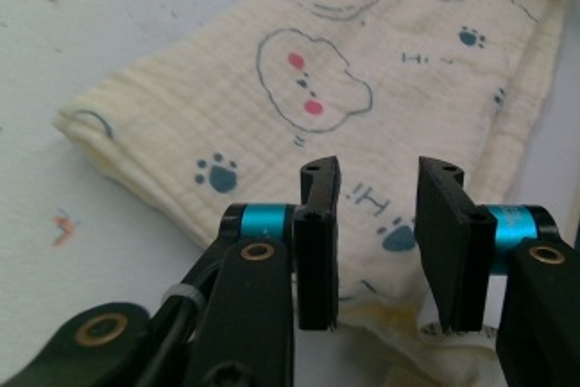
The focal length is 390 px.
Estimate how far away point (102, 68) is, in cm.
16.8
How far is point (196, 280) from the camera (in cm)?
6.9
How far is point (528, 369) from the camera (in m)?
0.07
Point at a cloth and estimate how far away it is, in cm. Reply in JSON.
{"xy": [375, 65], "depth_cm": 19.6}
